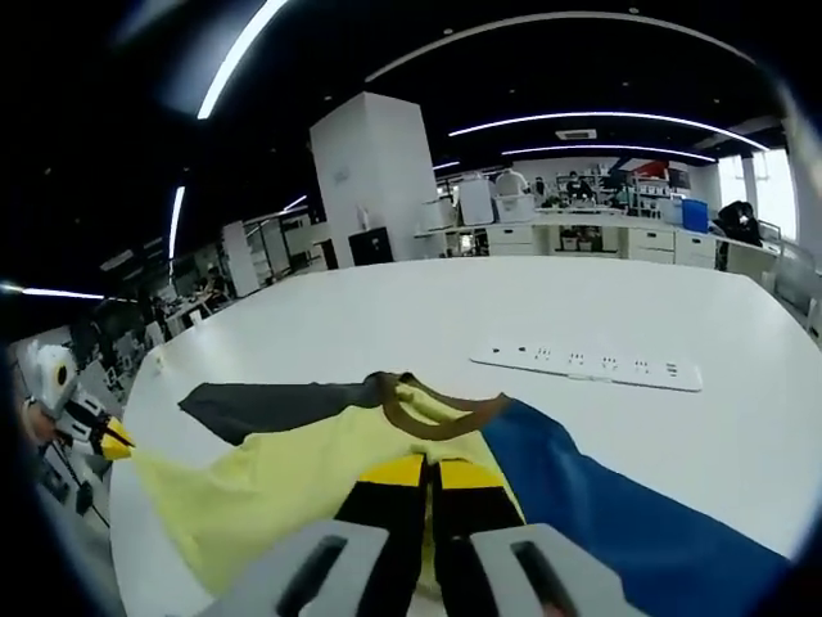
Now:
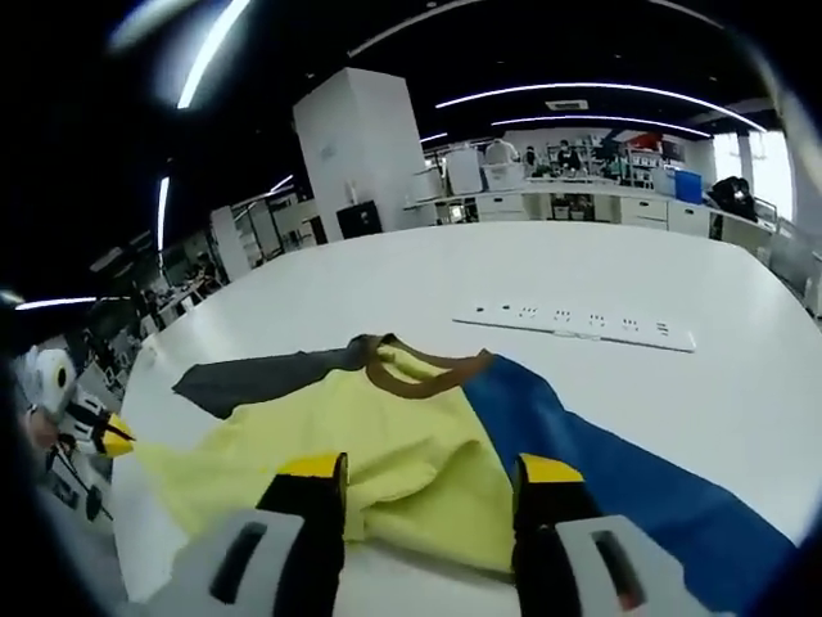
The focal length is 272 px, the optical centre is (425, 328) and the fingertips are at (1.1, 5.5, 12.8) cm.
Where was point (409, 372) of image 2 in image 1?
[427, 413]
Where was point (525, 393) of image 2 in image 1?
[543, 439]
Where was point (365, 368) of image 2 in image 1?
[382, 406]
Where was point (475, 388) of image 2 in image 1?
[494, 433]
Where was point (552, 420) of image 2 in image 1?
[569, 466]
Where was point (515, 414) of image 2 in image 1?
[533, 460]
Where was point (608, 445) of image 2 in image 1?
[620, 488]
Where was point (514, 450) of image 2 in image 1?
[532, 496]
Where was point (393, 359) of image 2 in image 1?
[411, 399]
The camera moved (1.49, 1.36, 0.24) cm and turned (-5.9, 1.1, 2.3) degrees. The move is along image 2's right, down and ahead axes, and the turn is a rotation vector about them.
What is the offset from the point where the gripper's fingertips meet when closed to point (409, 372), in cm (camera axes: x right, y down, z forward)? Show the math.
Same point in image 1: (427, 413)
Lens distortion: small
Corrected for the turn = (427, 413) rotated by (5.9, -1.1, -2.3) degrees = (425, 383)
Shift in x = 425 - 409 = 16 px
Pixels from centre = 425 - 425 = 0 px
Depth = (focal length · move right - pixels from centre · move ahead) / shift = (272 · 1.49 - 0 · 0.24) / 16 = (405.28 - 0) / 16 = 405.28 / 16 = 25.3 cm
Right of the camera = (x - centre x) · depth / focal length = (409 - 425) · 25.3 / 272 = -1.5 cm
Down from the camera = (y - centre y) · depth / focal length = (372 - 328) · 25.3 / 272 = 4.1 cm
Offset = (right, down, depth) - fingertips = (-1.5, 4.1, 25.3) - (1.1, 5.5, 12.8) = (-2.6, -1.4, 12.5) cm
If I closed now, would that point be between the fingertips? no
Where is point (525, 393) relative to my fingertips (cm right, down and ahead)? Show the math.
Same point in image 1: (543, 439)
Lens distortion: too large to triangulate
Depth by eye ≈ 19.2 cm
Right of the camera ≈ 7.6 cm
Down from the camera ≈ 4.9 cm
Offset = (right, down, depth) - fingertips = (7.6, 4.9, 19.2) - (1.1, 5.5, 12.8) = (6.5, -0.6, 6.4) cm
If I closed now, would that point be between the fingertips? no
